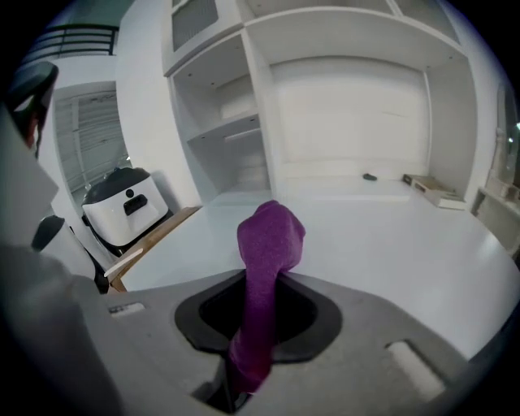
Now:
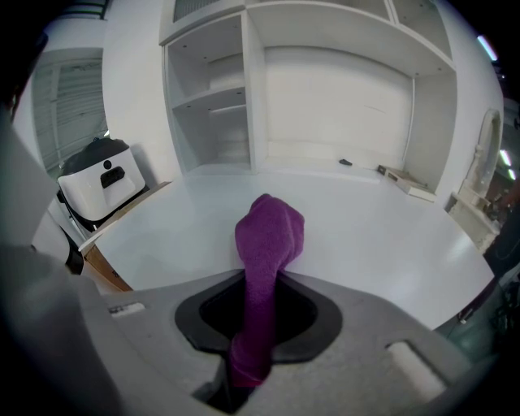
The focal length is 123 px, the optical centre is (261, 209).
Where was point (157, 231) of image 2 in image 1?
[182, 275]
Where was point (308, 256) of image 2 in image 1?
hidden
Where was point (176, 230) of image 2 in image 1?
[202, 276]
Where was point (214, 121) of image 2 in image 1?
[229, 147]
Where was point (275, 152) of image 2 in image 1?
[295, 173]
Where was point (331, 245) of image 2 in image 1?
hidden
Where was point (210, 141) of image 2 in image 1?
[227, 168]
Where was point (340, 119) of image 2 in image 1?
[359, 131]
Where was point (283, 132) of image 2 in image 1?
[301, 152]
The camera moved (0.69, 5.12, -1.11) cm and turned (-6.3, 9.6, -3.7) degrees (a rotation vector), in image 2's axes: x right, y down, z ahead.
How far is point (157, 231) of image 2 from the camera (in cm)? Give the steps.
Same point in image 1: (182, 275)
Lens distortion: too large to triangulate
Depth by eye ≈ 17.9 cm
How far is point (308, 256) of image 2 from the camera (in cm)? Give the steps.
Same point in image 1: hidden, so can't triangulate
Depth by eye ≈ 14.0 cm
